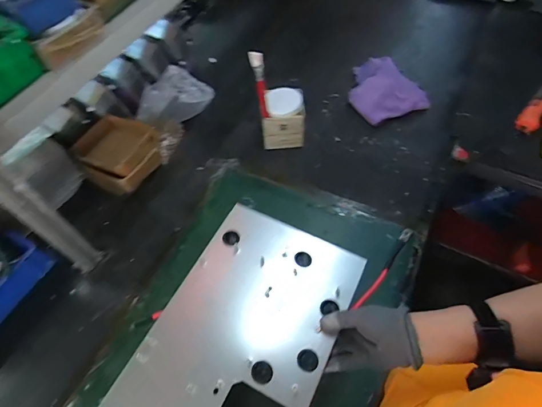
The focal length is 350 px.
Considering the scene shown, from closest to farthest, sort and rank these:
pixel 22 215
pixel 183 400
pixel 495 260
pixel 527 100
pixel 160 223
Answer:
pixel 183 400
pixel 22 215
pixel 160 223
pixel 527 100
pixel 495 260

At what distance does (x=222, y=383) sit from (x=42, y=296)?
0.536 metres

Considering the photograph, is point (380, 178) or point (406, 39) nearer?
point (380, 178)

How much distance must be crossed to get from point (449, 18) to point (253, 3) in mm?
768

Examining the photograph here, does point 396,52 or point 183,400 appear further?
point 396,52

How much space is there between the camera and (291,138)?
931 millimetres

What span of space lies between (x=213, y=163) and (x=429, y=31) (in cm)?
93.6

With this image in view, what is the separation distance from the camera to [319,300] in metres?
0.539

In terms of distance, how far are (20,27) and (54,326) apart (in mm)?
594

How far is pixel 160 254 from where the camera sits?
81.8 cm

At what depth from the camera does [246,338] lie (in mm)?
519

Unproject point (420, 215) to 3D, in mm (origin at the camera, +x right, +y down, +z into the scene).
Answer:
(357, 28, 848)

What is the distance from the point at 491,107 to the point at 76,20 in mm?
1154

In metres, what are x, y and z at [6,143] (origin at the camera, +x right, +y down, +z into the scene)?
(-0.439, -0.100, 0.589)

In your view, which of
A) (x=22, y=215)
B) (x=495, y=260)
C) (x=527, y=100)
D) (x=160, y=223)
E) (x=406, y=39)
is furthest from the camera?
(x=406, y=39)

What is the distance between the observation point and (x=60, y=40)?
22.40 inches

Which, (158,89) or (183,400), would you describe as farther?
(158,89)

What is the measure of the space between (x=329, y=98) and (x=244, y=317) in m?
0.754

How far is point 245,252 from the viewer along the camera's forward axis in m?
0.588

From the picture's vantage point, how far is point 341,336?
53.8cm

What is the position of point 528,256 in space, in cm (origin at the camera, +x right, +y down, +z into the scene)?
(79.9, 16.4, 110.1)

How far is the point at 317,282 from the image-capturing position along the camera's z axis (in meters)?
0.556

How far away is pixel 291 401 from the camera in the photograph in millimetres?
475
